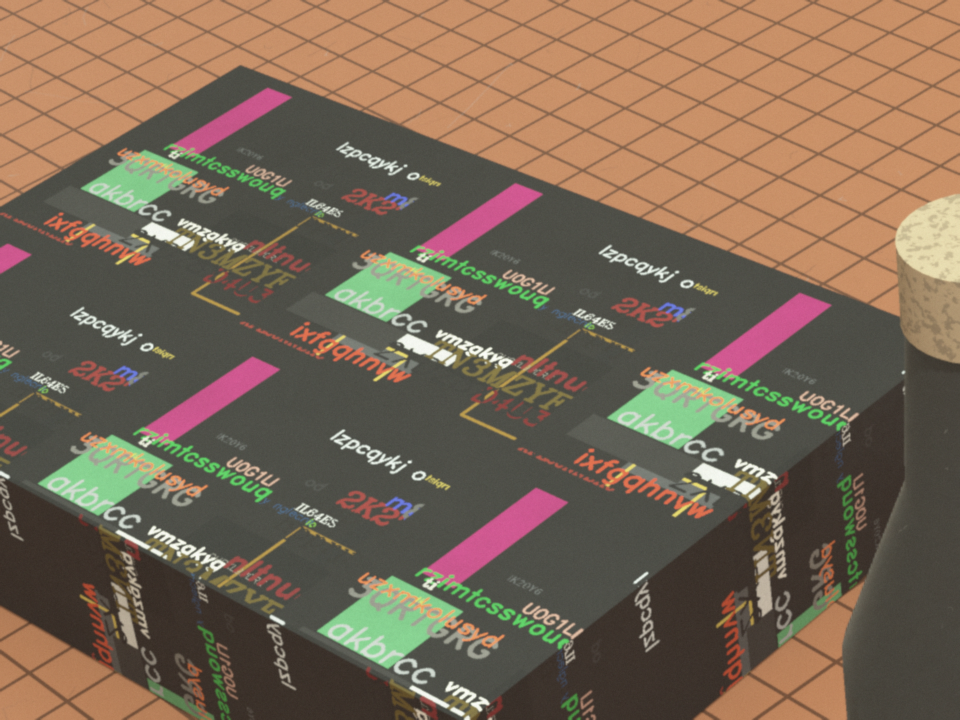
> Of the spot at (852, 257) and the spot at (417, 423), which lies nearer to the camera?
spot at (417, 423)
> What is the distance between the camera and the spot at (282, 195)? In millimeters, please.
967
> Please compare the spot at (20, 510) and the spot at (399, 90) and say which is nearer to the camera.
spot at (20, 510)
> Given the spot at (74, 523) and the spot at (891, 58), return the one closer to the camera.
spot at (74, 523)
